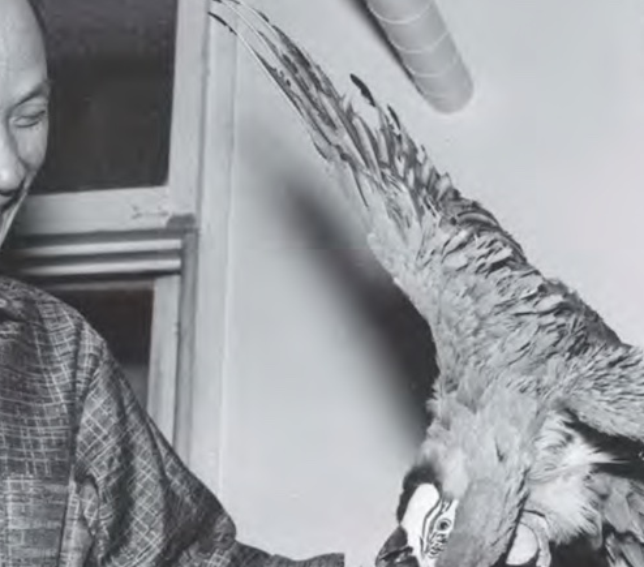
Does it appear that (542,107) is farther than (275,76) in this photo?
Yes

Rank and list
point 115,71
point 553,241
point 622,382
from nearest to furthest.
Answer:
point 622,382 → point 553,241 → point 115,71

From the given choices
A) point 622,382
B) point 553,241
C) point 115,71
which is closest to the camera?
point 622,382

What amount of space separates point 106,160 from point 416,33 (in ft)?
1.91

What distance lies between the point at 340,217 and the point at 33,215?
17.6 inches

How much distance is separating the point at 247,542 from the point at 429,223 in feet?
2.26

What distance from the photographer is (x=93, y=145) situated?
2.36m

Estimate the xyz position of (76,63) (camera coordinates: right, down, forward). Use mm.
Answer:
(-387, -347, 2462)

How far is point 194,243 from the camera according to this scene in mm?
2162

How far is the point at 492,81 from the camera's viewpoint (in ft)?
6.91

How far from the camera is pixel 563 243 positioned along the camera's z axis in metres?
2.03

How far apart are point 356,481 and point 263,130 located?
511 mm

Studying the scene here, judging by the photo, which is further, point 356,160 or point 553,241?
point 553,241

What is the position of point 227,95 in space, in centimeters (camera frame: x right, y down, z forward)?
(-13, -26, 220)

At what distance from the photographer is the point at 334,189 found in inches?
84.2

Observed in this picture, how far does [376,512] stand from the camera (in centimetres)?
202

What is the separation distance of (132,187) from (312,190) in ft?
0.92

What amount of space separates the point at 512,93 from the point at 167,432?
653 mm

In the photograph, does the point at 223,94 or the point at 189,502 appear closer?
the point at 189,502

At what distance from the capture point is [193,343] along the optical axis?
83.8 inches

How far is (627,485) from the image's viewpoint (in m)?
1.48

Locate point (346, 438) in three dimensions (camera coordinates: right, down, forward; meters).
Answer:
(0.03, 0.21, 2.06)

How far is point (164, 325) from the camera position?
86.2 inches
